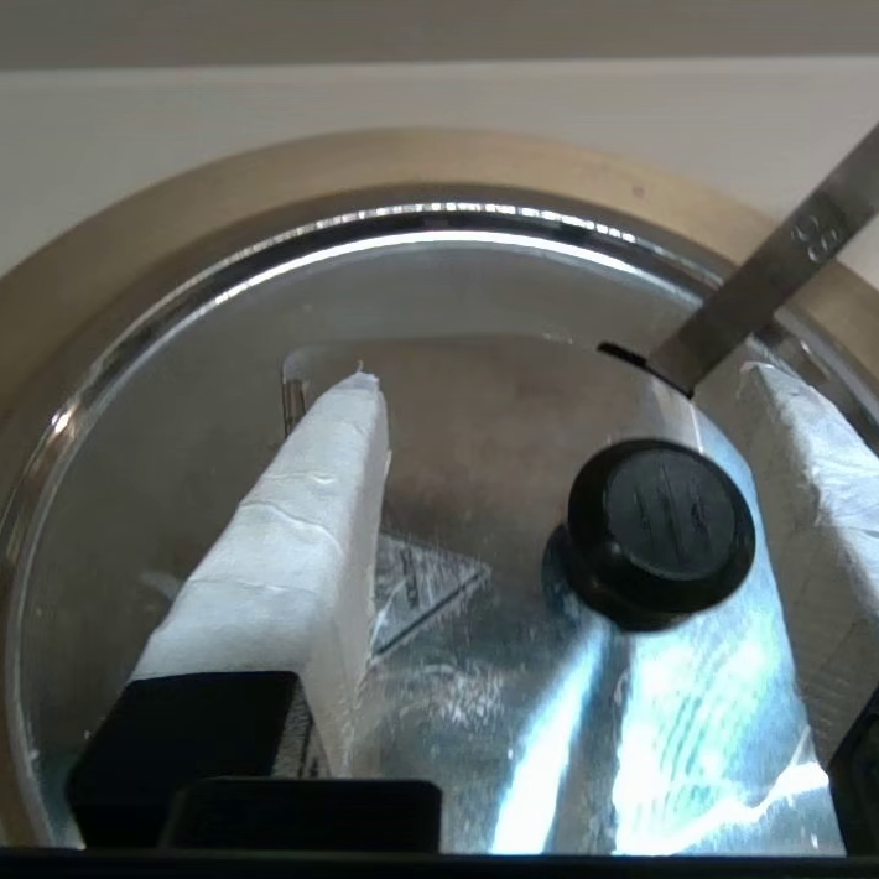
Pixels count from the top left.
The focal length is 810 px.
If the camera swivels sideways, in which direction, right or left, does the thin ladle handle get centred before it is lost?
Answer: Right
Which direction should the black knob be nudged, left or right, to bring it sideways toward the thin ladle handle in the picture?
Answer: Right
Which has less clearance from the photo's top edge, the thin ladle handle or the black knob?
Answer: The thin ladle handle
